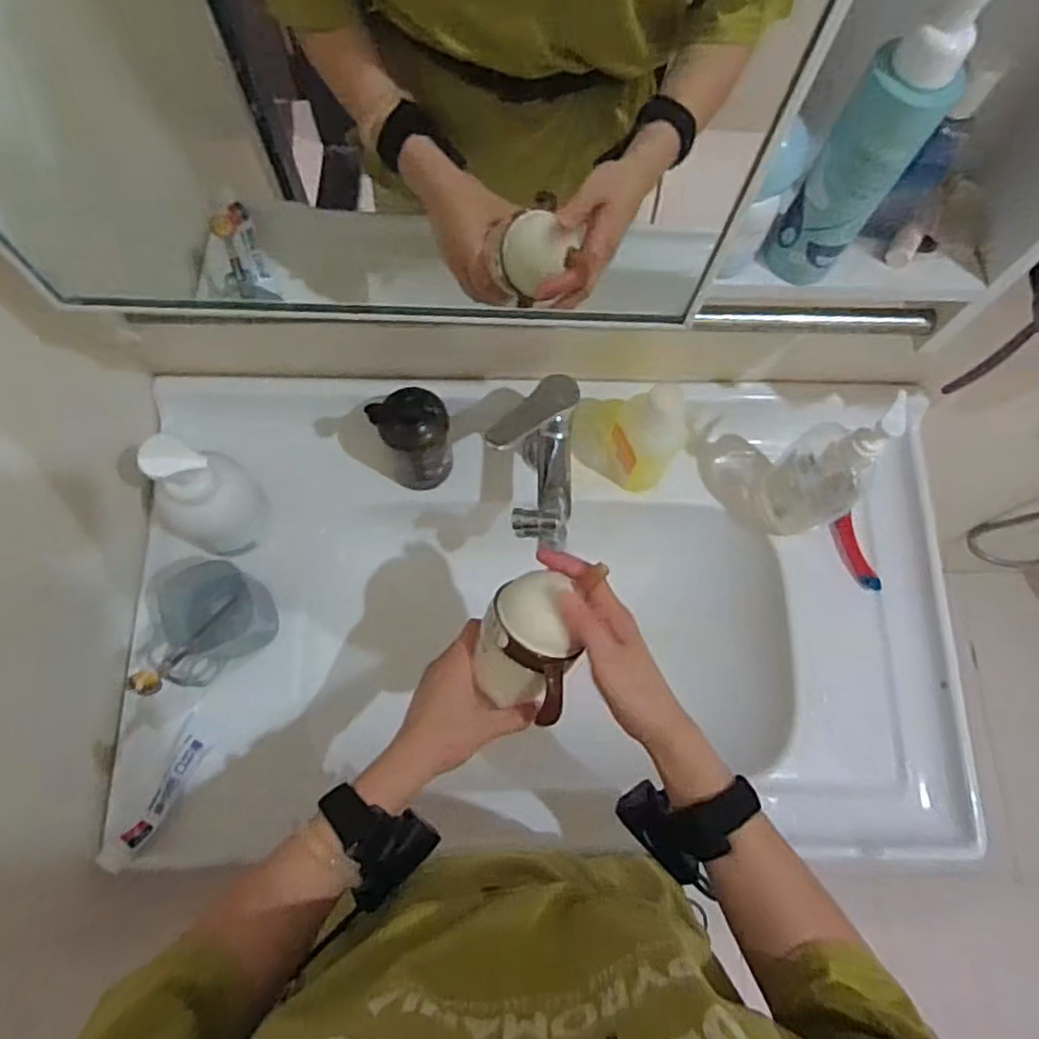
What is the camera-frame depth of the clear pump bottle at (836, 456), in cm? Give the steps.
Edges: (764, 490), (905, 429)
True span parallel to the image plane ≈ 14.2 cm
Apparent span = √((905 - 764)² + (490 - 429)²) = 154 px
Focal length ≈ 670 px
Depth = focal length × true span / apparent span = 670 × 14.2 / 154 = 61.8 cm
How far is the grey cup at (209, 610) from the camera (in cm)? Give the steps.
Edges: (155, 612), (278, 612)
True span parallel to the image plane ≈ 11.4 cm
Apparent span = 278 - 155 = 123 px
Depth = focal length × true span / apparent span = 670 × 11.4 / 123 = 62.1 cm
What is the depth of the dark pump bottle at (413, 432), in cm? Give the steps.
Edges: (395, 390), (440, 485)
True span parallel to the image plane ≈ 10.2 cm
Apparent span = √((440 - 395)² + (485 - 390)²) = 105 px
Depth = focal length × true span / apparent span = 670 × 10.2 / 105 = 65.1 cm
